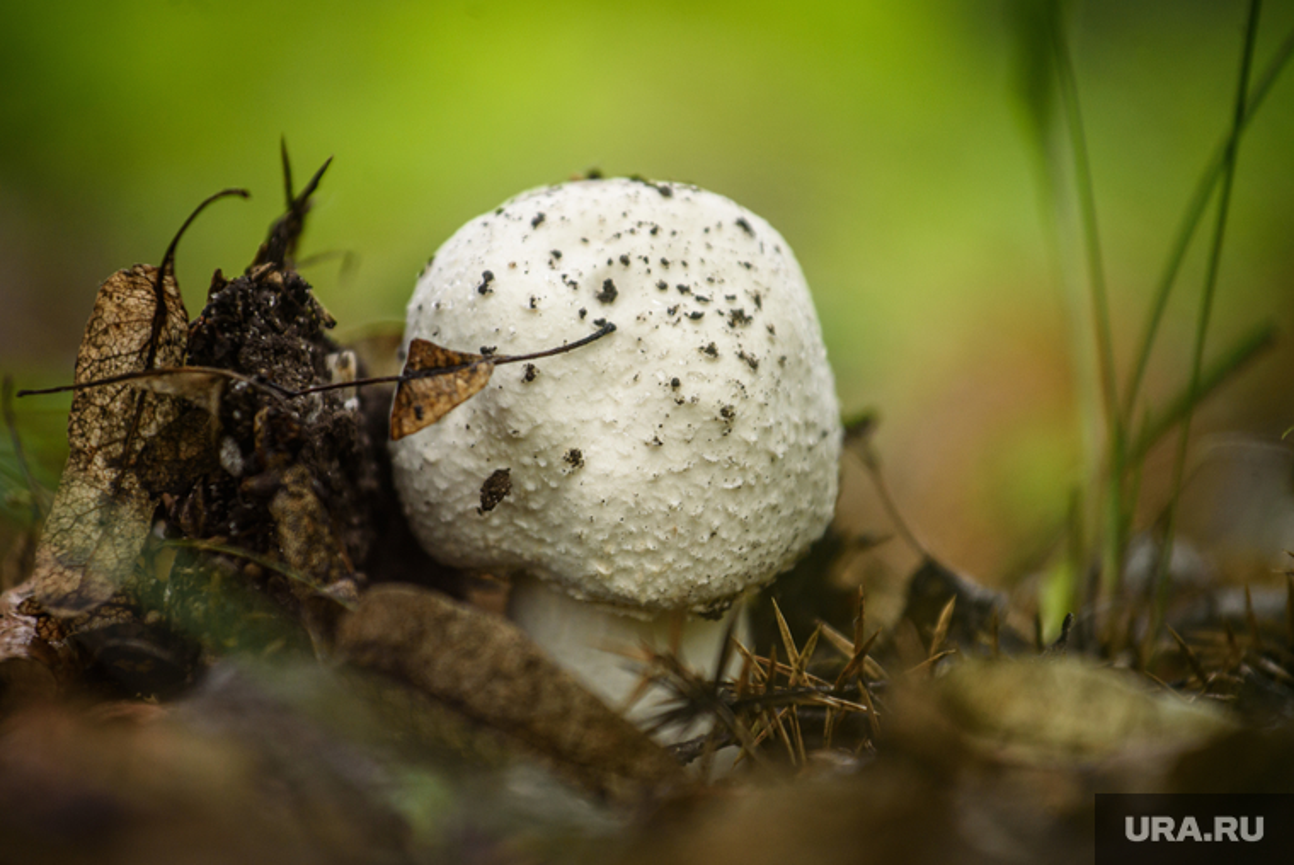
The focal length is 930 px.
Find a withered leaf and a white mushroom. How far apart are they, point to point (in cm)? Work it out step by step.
Withered leaf: pixel (111, 441), depth ≈ 10.6 cm
White mushroom: pixel (627, 414), depth ≈ 11.5 cm
Offset across the image ≈ 5.9 cm
Depth offset = 11.5 - 10.6 = 0.9 cm
Total distance = √(offset across the image² + depth offset²) = √(5.9² + 0.9²) = 6.0 cm
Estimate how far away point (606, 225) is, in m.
0.123
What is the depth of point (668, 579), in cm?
11.8
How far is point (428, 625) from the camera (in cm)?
8.3
